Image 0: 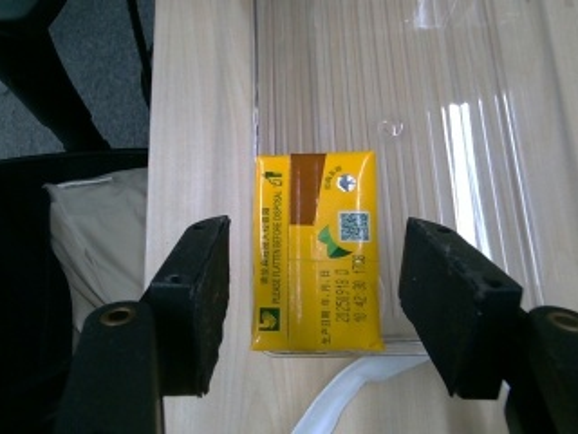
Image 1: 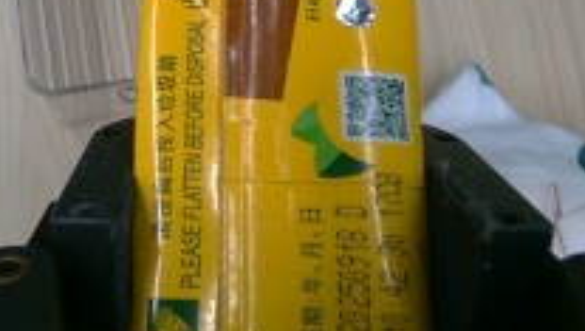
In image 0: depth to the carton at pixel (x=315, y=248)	0.122 m
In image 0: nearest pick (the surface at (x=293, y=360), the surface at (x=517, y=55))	The surface at (x=293, y=360)
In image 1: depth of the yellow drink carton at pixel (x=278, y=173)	0.082 m
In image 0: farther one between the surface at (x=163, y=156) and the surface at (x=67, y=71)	The surface at (x=67, y=71)
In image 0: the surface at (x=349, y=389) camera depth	0.211 m
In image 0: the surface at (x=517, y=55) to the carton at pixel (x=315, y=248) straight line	0.235 m
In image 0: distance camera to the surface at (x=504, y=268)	0.230 m
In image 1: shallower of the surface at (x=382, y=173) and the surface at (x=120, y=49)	The surface at (x=382, y=173)
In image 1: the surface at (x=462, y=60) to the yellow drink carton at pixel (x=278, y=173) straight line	0.288 m
